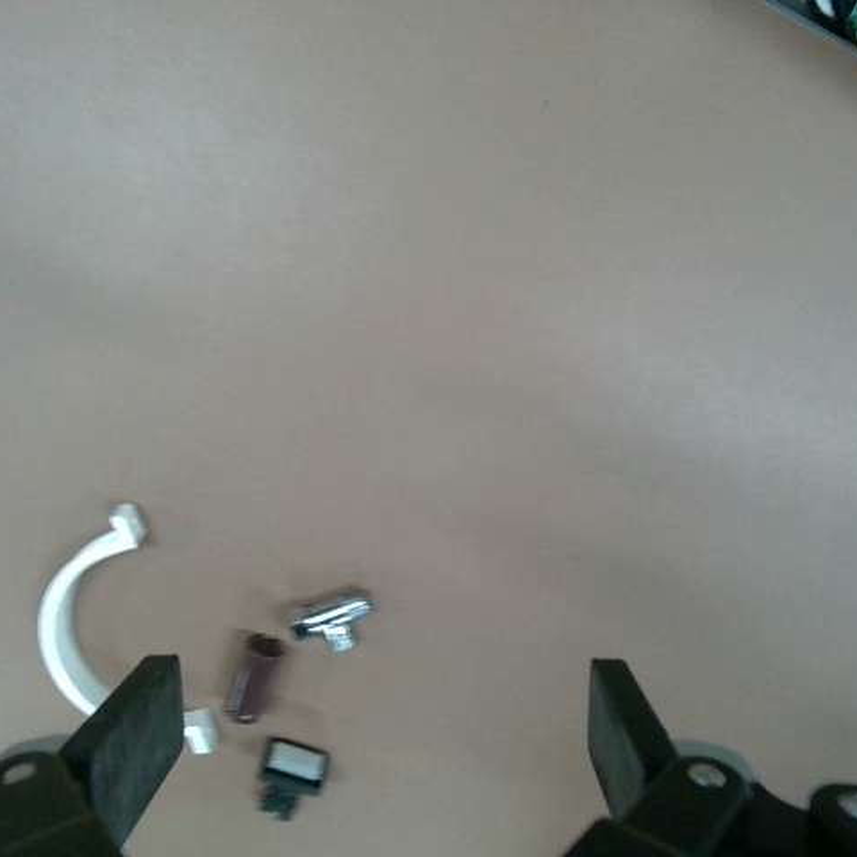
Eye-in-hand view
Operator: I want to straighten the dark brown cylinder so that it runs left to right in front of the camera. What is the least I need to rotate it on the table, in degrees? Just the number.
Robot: 70
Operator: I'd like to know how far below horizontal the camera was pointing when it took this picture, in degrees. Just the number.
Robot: 78
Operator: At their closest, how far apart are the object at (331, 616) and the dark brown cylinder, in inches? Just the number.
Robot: 0.6
